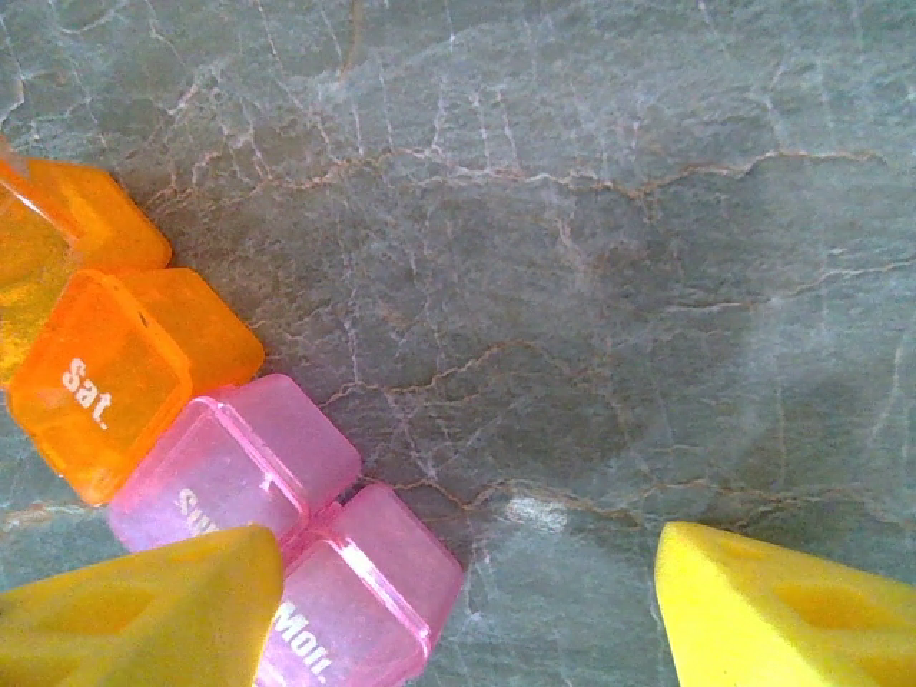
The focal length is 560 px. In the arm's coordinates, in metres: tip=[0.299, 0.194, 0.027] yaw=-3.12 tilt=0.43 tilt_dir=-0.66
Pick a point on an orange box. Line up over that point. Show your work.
Orange box: at (132, 344)
Where the gripper would land: (486, 516)
Error right in the picture ≈ -0.055 m
Error up in the picture ≈ 0.033 m
Picture right, in the arm's axes = (cos(yaw), sin(yaw)) = (cos(-3.12), sin(-3.12)) = (-1.000, -0.022)
Picture up, in the arm's axes = (-sin(yaw), cos(yaw)) = (0.022, -1.000)
Move = error right · picture right + error up · picture up = -0.055 · (-1.000, -0.022) + 0.033 · (0.022, -1.000) = (0.056, -0.032) m
Goal = tip + move = (0.299, 0.194) + (0.056, -0.032) = (0.355, 0.162) m
Length of the move = √(0.056² + (-0.032)²) = 0.064 m
Lined up before moving (within 0.02 m)? 0.064 ≥ 0.02, so no
